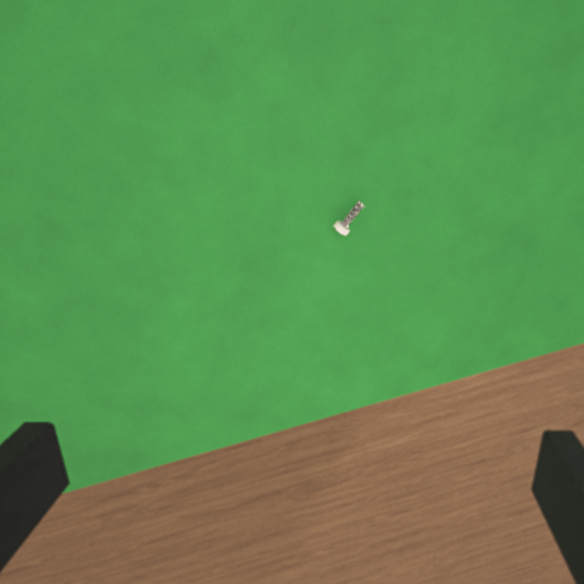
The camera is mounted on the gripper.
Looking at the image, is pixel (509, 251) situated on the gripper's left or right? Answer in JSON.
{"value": "right"}
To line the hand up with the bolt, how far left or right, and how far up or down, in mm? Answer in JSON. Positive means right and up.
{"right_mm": 8, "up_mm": 9}
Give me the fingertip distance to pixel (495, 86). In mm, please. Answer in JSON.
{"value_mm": 256}
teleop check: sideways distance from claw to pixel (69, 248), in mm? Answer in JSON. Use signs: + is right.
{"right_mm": -144}
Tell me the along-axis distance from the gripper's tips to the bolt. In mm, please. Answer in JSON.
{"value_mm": 219}
